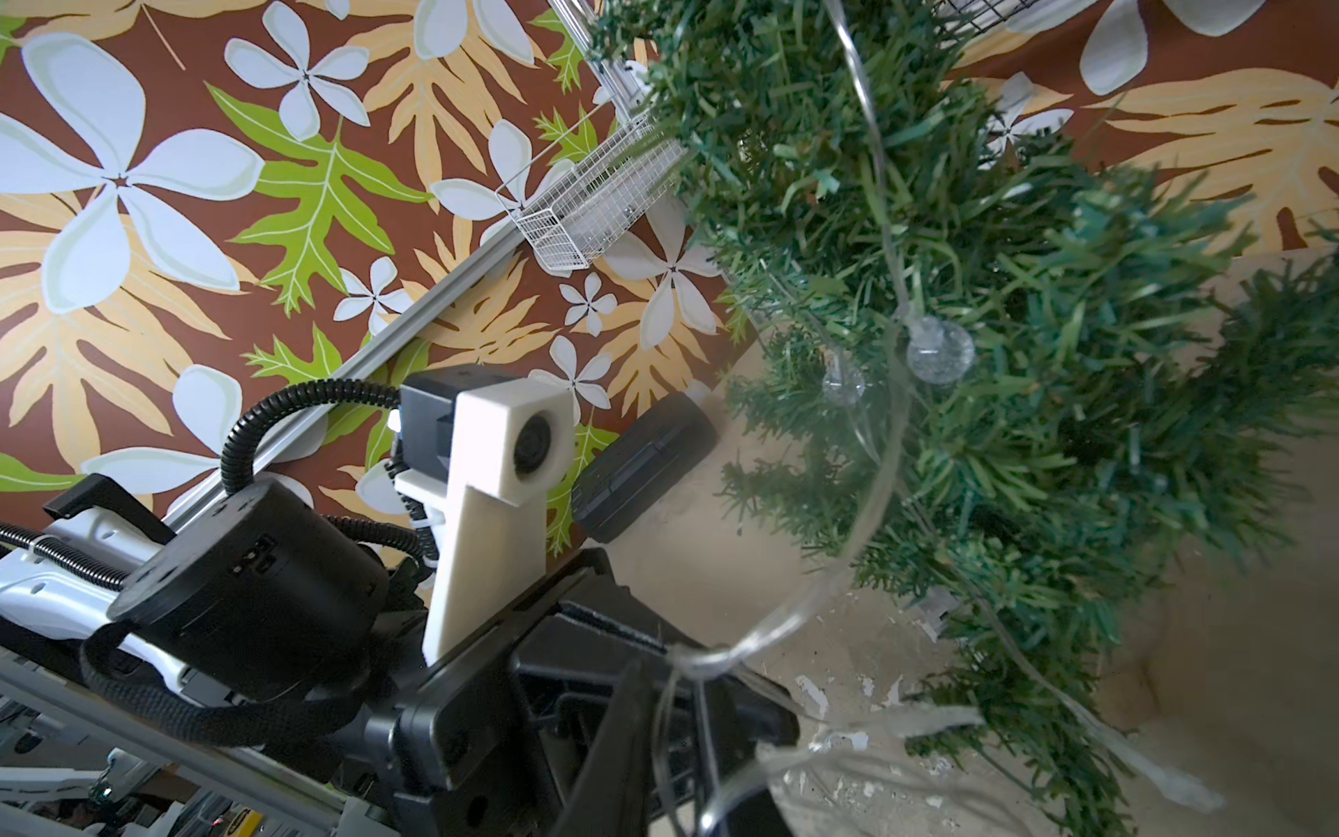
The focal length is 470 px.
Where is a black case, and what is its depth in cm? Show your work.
Position in the image: (667, 443)
Endpoints: (578, 524), (701, 410)
Size in the image = √((701 - 578)² + (524 - 410)²) = 168 px
Actual size ≈ 23.8 cm
Depth = focal length × actual size / size in the image = 470 × 23.8 / 168 = 66.6 cm
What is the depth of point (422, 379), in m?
0.14
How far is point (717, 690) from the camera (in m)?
0.08
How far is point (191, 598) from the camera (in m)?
0.14
